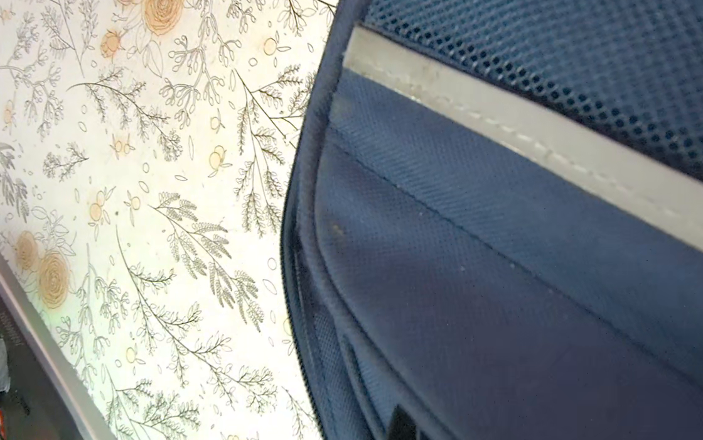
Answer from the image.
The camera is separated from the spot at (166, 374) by 28.7 cm.
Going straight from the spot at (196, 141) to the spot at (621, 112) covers 25.2 cm.
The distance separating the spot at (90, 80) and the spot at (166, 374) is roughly 19.7 cm.
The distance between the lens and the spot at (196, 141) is 27.2 cm.
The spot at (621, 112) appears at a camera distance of 5.8 cm.
